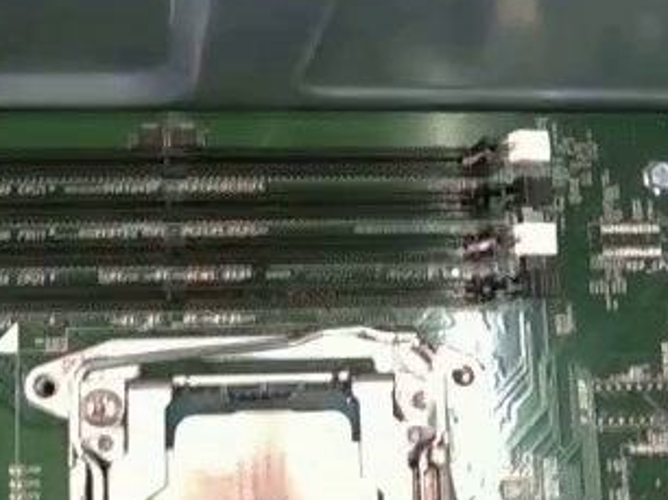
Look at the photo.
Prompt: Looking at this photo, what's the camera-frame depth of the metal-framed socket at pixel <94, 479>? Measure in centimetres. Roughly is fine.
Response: 18 centimetres

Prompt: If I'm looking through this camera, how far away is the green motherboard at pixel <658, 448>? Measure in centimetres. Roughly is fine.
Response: 21 centimetres

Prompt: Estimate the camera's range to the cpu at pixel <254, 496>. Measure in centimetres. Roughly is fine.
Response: 18 centimetres

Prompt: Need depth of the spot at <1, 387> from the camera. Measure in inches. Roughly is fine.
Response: 7 inches

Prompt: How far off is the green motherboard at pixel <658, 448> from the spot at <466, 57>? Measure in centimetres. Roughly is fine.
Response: 10 centimetres

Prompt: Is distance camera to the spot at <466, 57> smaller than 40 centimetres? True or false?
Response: true

